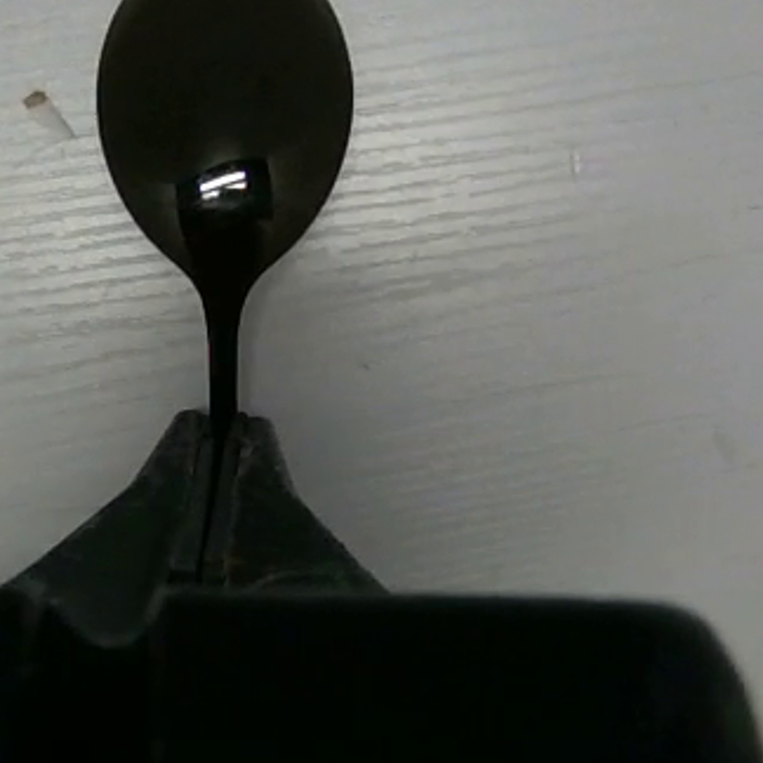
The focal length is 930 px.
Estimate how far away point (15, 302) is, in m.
0.150
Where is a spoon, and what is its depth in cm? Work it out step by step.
Pixel: (222, 95)
Opposite edges: (136, 222), (347, 141)
Size in the image = √((347 − 136)² + (222 − 141)²) = 226 px
Physical size ≈ 3.3 cm
Distance from the camera = focal length × physical size ÷ size in the image = 930 × 3.3 ÷ 226 = 13.6 cm
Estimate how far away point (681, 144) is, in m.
0.149
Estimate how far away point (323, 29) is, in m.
0.136
